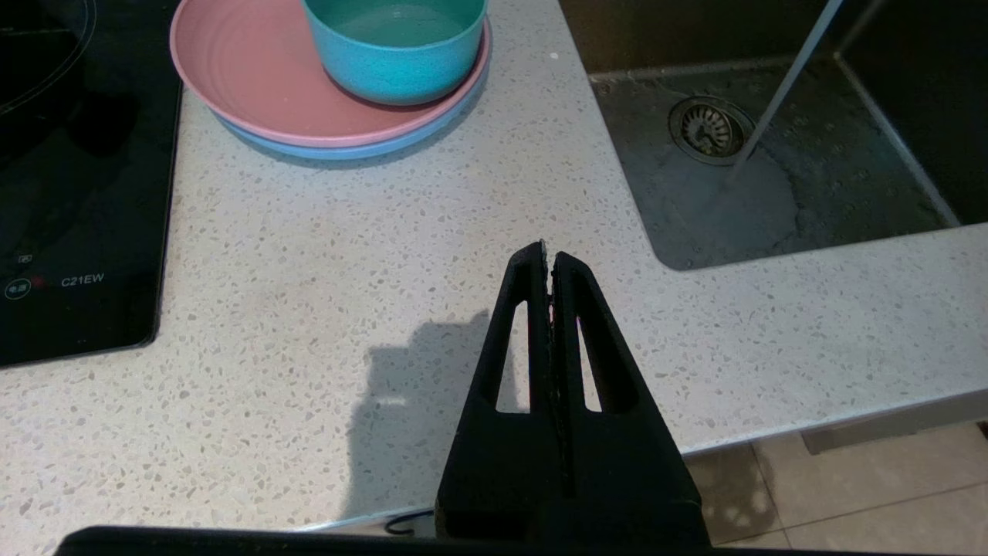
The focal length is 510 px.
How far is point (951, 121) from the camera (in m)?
0.584
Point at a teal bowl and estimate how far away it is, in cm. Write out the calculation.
Location: (417, 68)
Edges: (318, 52), (477, 52)
Span in the image = 477 − 318 = 159 px
True span ≈ 9.6 cm
Depth = focal length × true span ÷ span in the image = 510 × 9.6 ÷ 159 = 30.8 cm
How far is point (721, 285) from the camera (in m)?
0.318
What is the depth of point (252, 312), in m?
0.283
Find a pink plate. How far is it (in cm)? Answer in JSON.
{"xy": [245, 59], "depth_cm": 34.0}
